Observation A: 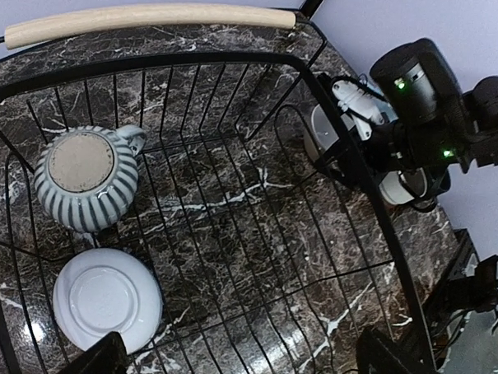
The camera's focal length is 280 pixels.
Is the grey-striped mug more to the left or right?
Left
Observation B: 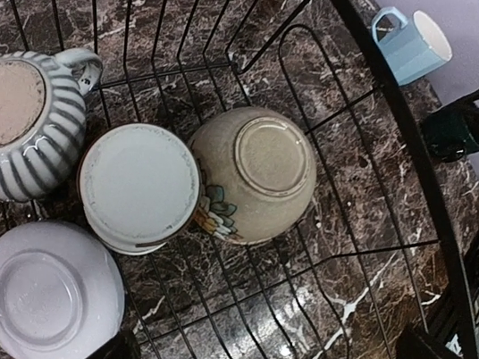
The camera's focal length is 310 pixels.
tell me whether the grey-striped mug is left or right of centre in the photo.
Left
